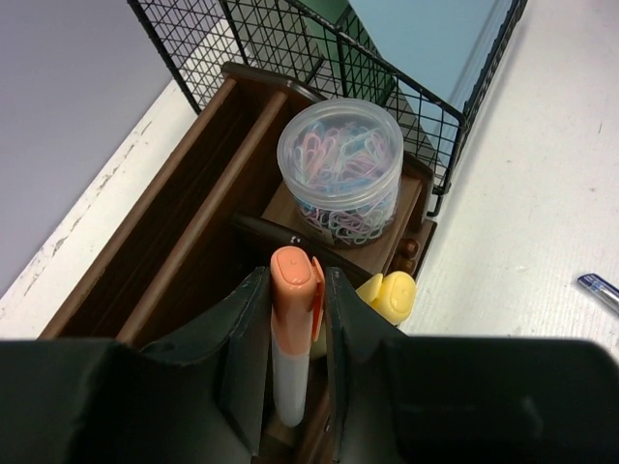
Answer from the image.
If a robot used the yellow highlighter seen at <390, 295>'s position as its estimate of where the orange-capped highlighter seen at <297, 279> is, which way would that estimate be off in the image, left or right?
right
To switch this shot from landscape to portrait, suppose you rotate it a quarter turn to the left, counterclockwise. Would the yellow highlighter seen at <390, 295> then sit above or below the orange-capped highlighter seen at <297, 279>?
above
